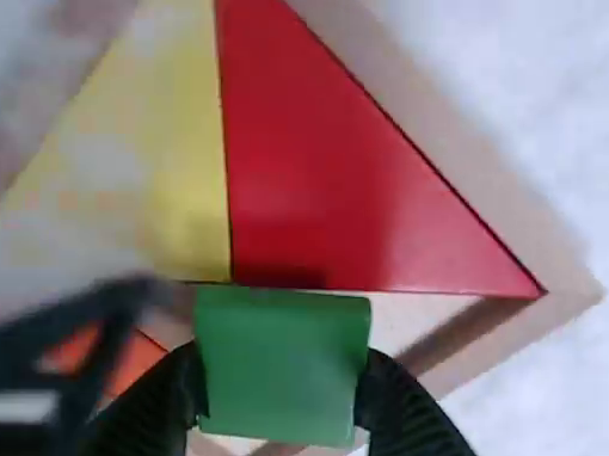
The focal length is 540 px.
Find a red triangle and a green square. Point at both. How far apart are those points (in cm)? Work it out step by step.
Red triangle: pixel (328, 203), depth ≈ 10.6 cm
Green square: pixel (276, 387), depth ≈ 11.4 cm
Offset across the image ≈ 3.9 cm
Depth offset = 11.4 − 10.6 = 0.8 cm
Straight-line distance = √(offset across the image² + depth offset²) = √(3.9² + 0.8²) = 4.0 cm
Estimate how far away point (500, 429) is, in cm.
15.2
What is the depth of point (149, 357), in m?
0.129
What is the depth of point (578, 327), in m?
0.131
